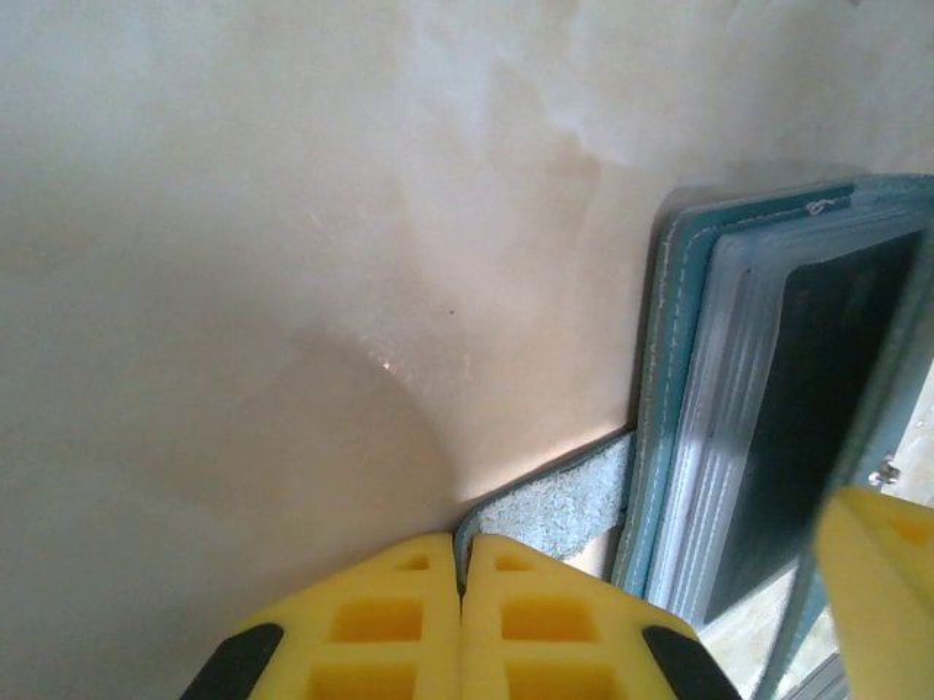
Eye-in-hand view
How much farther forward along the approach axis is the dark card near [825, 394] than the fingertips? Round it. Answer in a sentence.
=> The remaining forward travel before the fingers are even with the dark card near [825, 394] is 4 cm.
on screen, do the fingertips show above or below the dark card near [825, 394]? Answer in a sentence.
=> The fingertips appear below the dark card near [825, 394] in the picture.
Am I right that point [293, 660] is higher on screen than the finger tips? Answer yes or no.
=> No.
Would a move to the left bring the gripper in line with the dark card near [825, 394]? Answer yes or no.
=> No.
